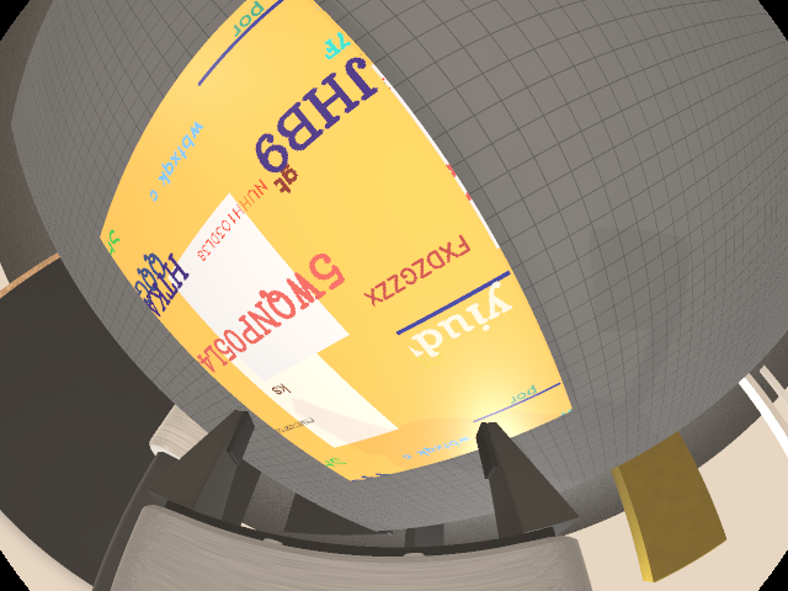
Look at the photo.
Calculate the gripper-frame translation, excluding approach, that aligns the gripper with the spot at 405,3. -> Right: 1.6 cm and up: 14.9 cm.
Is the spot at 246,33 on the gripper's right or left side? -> Left.
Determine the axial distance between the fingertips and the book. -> 1.3 cm.
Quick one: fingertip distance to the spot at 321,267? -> 6.5 cm.
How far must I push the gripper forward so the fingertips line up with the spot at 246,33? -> 1.3 cm.
